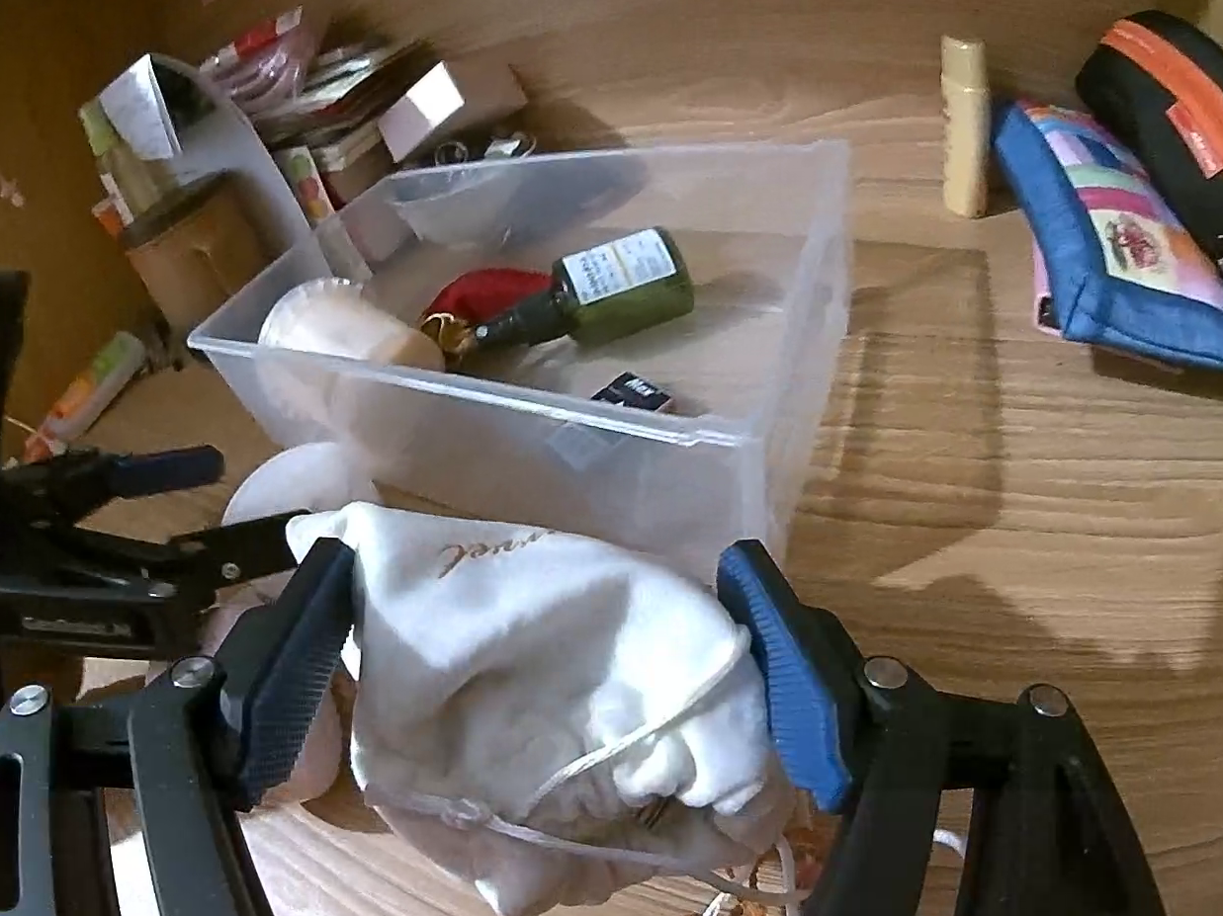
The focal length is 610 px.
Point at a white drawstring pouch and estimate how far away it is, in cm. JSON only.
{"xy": [563, 722], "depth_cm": 8.8}
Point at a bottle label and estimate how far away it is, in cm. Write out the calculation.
Location: (640, 258)
Edge pixels: (572, 282), (667, 249)
Apparent size = √((667 − 572)² + (282 − 249)²) = 101 px
Actual size ≈ 4.2 cm
Distance = focal length × actual size ÷ apparent size = 610 × 4.2 ÷ 101 = 25.4 cm
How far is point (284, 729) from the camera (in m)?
0.072
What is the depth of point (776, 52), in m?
0.301
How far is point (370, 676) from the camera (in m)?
0.090
